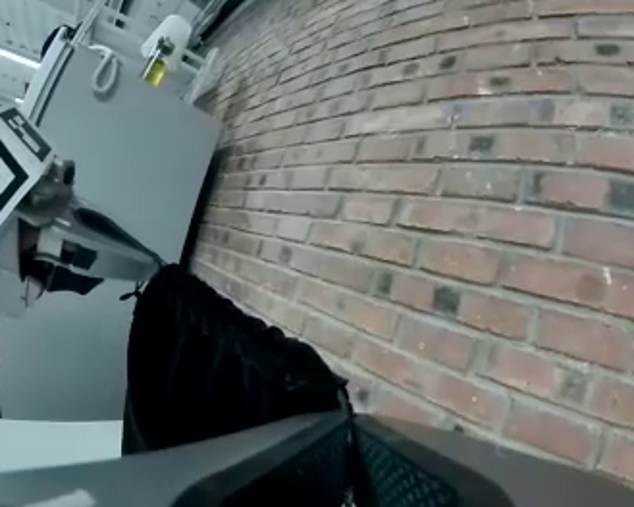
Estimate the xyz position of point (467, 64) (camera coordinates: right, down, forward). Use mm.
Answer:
(247, -330, 413)

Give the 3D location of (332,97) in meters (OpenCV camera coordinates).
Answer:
(0.030, -0.366, 0.642)

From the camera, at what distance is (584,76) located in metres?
0.274

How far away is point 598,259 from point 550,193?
101 mm

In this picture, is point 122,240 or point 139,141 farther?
point 139,141

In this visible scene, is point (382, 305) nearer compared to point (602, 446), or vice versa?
point (602, 446)

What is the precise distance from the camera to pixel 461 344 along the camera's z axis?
0.335m

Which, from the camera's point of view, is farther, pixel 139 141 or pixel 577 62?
pixel 139 141

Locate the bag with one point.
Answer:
(207, 355)

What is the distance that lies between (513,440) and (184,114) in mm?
1037

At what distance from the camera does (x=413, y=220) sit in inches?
16.78

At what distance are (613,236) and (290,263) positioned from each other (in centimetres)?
54.5

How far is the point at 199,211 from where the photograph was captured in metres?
1.033

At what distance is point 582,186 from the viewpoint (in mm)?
266

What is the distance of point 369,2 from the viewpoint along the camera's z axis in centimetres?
65.1

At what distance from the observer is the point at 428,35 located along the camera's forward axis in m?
0.490

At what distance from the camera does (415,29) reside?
1.687 feet

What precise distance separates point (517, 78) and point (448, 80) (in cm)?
12.0
